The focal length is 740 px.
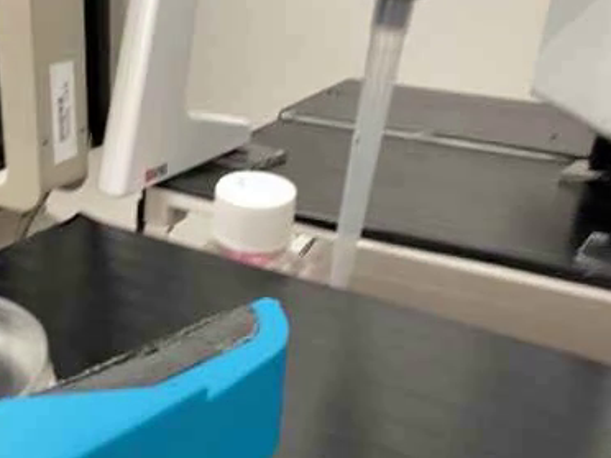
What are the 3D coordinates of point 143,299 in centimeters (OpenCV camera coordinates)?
(-6.6, 2.9, 30.1)

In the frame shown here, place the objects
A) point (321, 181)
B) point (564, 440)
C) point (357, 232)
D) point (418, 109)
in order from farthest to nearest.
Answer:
point (418, 109)
point (321, 181)
point (357, 232)
point (564, 440)

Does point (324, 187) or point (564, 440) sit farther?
point (324, 187)

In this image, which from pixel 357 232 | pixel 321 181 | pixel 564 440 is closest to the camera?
pixel 564 440

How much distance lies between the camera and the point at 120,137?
1.343ft

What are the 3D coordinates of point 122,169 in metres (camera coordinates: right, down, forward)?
(-0.103, -0.033, 0.413)

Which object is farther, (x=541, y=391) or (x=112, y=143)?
(x=112, y=143)

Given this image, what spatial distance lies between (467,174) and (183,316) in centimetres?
29.4

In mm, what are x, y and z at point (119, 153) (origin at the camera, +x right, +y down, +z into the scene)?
(-105, -42, 411)

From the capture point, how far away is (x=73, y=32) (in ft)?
1.261

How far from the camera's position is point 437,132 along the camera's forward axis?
65.4 centimetres

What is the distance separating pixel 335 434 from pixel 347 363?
0.042 meters

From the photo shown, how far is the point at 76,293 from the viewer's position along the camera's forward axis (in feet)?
0.995

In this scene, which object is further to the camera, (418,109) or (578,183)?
(418,109)

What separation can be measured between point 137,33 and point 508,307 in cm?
24.5

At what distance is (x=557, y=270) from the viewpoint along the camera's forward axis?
372mm

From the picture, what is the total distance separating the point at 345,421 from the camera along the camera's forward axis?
0.235 meters

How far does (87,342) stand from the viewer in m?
0.268

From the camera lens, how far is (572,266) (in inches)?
14.56

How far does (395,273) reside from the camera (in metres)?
0.400

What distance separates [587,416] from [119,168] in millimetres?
273

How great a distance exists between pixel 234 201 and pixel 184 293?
0.055 m

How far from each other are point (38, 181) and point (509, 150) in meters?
0.378
